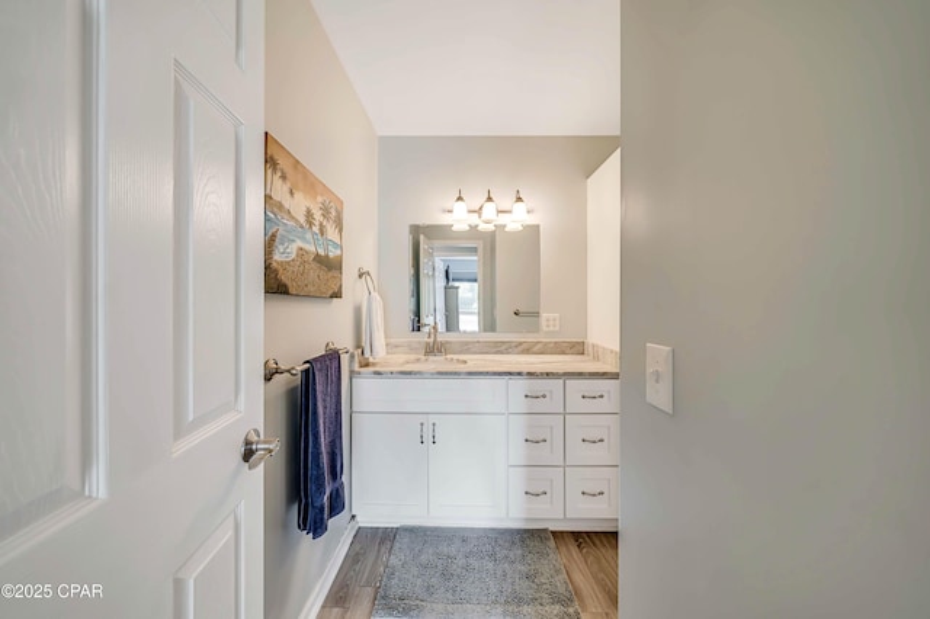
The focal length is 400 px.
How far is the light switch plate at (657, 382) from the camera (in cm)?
75.4
